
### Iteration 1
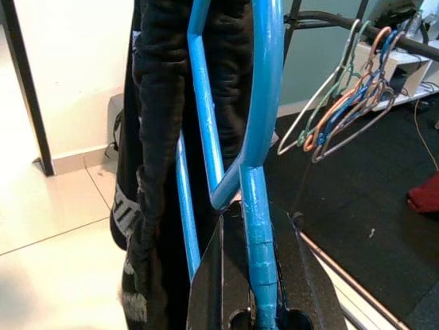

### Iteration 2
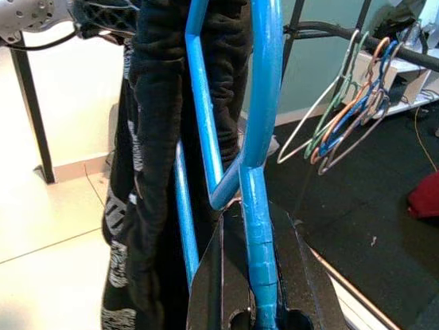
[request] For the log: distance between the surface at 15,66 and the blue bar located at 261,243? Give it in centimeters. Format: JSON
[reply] {"result_cm": 119.9}
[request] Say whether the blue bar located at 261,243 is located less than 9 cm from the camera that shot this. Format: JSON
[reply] {"result": true}
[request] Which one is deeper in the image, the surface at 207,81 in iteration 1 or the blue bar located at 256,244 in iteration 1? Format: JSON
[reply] {"result": "surface at 207,81 in iteration 1"}
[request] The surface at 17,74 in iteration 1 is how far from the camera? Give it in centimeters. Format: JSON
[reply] {"result_cm": 106.5}
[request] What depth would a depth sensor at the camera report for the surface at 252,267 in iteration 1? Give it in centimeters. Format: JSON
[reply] {"result_cm": 7.1}
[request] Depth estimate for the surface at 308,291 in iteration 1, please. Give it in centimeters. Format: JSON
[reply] {"result_cm": 6.8}
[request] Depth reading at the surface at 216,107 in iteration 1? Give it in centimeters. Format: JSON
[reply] {"result_cm": 15.8}
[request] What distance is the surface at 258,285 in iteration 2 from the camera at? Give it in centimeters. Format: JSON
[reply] {"result_cm": 6.9}
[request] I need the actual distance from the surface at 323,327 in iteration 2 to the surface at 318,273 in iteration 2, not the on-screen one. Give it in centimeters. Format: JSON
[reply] {"result_cm": 1.3}
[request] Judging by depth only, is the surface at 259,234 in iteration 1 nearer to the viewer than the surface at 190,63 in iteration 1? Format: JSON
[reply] {"result": true}
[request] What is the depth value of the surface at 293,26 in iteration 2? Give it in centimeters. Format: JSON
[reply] {"result_cm": 64.8}
